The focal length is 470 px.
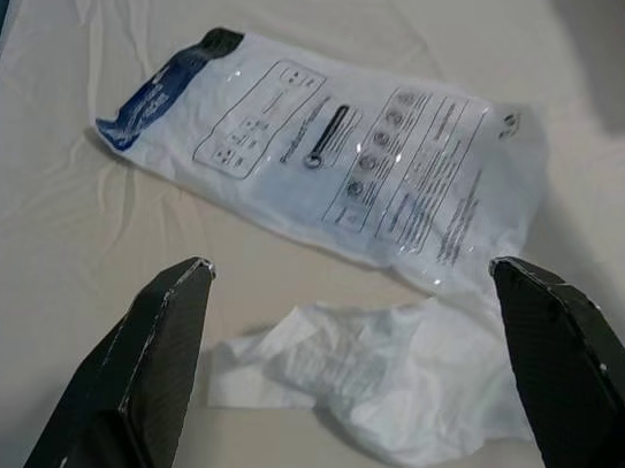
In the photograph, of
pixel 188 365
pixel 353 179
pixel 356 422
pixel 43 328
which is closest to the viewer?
pixel 188 365

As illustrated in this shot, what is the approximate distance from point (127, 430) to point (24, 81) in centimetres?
44.9

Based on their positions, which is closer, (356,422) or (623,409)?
(623,409)

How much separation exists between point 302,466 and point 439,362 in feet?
0.31

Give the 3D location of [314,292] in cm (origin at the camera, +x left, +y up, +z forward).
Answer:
(-0.2, -3.8, 30.7)

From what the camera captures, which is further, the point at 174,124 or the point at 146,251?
the point at 174,124

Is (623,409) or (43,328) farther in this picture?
(43,328)

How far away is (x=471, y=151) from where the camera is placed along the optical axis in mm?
347

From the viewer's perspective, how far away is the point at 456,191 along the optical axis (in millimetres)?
331

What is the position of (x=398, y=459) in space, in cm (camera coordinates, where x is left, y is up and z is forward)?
(-4.5, -11.8, 25.1)

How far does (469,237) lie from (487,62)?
180 mm

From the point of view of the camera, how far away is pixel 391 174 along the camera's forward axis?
344mm

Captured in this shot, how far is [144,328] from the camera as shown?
79mm

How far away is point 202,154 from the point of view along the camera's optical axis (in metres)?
0.37

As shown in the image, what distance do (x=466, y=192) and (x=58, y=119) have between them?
1.090 ft

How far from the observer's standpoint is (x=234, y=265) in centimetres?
32.0

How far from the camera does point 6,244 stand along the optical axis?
330mm

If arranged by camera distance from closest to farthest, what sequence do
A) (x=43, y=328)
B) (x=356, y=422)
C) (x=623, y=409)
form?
1. (x=623, y=409)
2. (x=356, y=422)
3. (x=43, y=328)

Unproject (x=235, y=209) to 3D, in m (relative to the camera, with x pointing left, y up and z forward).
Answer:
(0.055, 0.018, 0.343)

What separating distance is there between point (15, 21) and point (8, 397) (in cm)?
37.6

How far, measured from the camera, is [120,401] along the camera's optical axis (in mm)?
66

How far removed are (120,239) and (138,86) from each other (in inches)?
6.32

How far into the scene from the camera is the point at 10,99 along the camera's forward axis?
1.333ft
